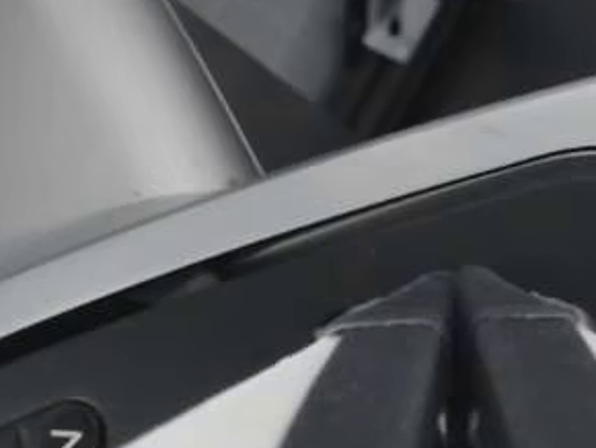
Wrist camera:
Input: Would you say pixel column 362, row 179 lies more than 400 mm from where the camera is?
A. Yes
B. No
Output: B
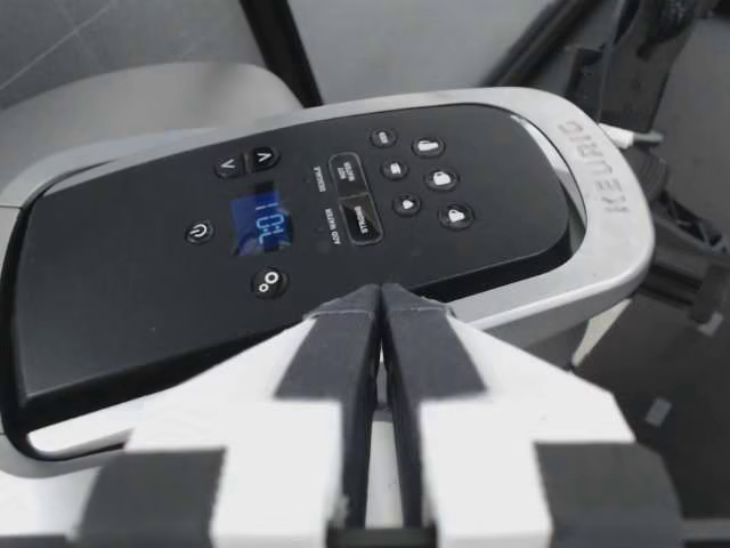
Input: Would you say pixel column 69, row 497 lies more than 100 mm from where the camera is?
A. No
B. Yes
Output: B
